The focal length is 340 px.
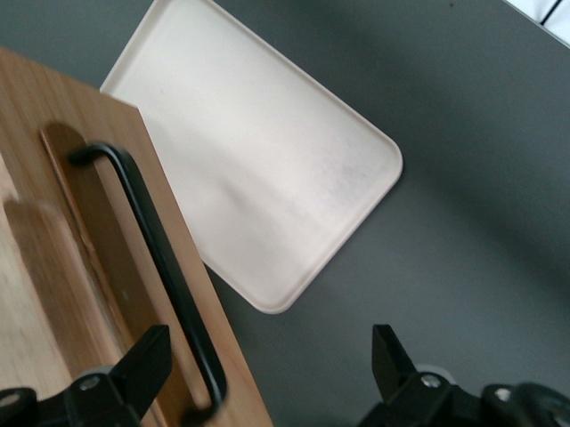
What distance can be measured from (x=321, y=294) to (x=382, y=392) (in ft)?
1.048

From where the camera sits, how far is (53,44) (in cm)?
48.3

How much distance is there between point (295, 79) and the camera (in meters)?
0.420

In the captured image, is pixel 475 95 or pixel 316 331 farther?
pixel 316 331

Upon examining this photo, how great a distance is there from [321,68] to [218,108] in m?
0.139

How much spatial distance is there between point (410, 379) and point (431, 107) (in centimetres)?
36.3

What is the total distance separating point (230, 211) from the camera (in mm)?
452

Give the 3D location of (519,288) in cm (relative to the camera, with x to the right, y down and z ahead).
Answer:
(26.6, 8.6, 39.2)

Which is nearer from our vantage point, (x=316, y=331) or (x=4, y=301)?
(x=4, y=301)

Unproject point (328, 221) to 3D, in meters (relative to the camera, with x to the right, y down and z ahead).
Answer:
(0.048, 0.009, 0.428)

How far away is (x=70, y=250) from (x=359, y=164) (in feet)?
1.053

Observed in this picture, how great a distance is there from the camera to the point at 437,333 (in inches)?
16.32

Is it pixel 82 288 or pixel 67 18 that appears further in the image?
pixel 67 18

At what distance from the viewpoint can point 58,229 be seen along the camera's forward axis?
17.1 centimetres

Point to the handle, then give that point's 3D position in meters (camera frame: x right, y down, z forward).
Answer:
[161, 242], at (-0.070, 0.016, 0.188)

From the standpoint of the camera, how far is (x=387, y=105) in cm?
40.1

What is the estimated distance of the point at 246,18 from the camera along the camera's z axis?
424 millimetres

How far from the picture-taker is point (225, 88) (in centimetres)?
43.9
